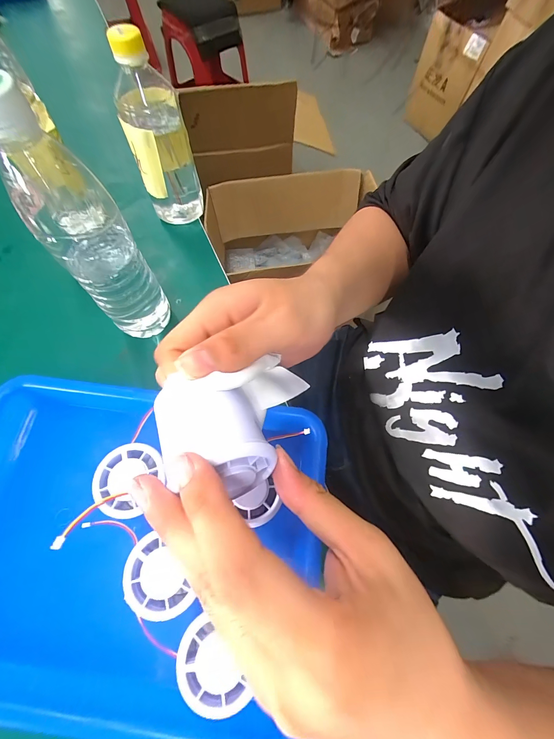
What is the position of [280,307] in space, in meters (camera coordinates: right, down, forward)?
(0.002, -0.036, 0.169)

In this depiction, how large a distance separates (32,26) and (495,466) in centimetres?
110.9

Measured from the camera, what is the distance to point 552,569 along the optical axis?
0.196 meters

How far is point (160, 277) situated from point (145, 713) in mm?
410

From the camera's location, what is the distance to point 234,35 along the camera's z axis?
1.259 metres

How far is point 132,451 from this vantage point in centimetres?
24.7

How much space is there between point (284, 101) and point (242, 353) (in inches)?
42.58

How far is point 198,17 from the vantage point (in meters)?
1.378

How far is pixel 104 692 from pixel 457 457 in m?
0.339

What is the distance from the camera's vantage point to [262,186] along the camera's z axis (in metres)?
0.910

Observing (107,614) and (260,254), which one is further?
(260,254)

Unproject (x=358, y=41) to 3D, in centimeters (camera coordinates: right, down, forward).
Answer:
(52.4, -212.2, 189.7)

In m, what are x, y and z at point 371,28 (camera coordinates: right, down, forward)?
(0.601, -2.176, 1.869)

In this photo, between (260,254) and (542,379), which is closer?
(542,379)

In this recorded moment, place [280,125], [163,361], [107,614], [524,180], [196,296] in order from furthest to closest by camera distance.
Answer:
[280,125]
[196,296]
[107,614]
[524,180]
[163,361]

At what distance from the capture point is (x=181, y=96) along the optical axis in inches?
30.27

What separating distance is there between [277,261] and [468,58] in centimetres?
126.3

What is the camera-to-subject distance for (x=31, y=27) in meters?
0.610

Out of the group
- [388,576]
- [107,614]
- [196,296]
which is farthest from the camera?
[196,296]

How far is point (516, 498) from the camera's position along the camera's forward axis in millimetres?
221

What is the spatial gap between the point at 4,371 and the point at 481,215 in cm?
47.5

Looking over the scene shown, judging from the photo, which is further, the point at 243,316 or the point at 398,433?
the point at 398,433

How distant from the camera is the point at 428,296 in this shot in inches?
10.97
